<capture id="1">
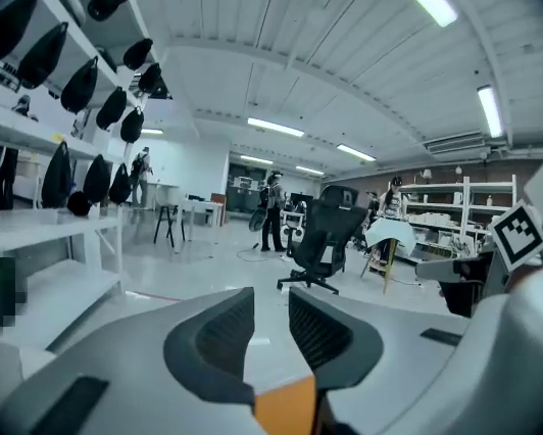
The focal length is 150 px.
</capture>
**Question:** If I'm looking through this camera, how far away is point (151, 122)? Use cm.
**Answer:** 341 centimetres

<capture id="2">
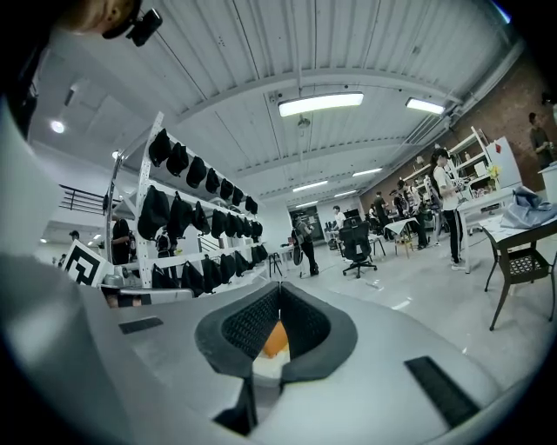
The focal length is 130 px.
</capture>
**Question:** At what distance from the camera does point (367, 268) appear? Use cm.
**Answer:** 228 centimetres

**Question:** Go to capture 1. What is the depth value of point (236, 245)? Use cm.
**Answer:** 293 centimetres

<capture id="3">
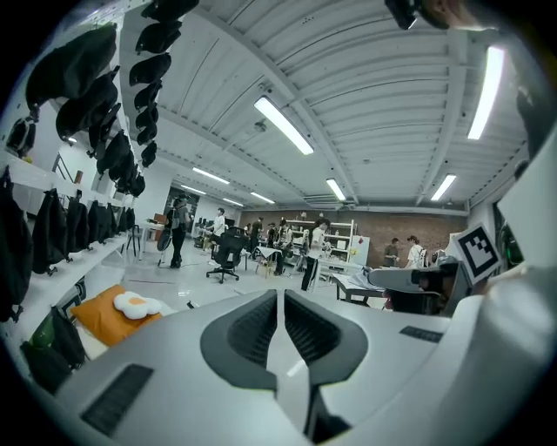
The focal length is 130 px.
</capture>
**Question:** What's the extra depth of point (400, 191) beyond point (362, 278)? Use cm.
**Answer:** 156 centimetres

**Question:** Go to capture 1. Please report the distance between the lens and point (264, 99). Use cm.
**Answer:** 257 centimetres

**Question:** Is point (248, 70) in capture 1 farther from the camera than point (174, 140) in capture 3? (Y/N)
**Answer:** N

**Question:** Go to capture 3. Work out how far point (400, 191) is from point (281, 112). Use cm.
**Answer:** 377 centimetres

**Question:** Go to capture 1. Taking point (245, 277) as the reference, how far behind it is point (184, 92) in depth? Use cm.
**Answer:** 54 centimetres

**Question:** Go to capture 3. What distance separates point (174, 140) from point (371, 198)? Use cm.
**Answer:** 603 centimetres

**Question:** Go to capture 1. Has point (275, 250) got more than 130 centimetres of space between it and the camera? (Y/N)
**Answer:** Y

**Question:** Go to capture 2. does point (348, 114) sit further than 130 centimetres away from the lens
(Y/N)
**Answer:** Y

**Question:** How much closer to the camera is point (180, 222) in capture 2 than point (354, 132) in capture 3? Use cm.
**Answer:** 109 centimetres

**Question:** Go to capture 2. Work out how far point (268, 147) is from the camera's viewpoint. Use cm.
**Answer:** 266 centimetres

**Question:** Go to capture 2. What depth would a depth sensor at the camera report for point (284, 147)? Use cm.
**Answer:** 277 centimetres

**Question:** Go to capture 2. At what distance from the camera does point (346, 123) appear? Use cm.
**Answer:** 222 centimetres

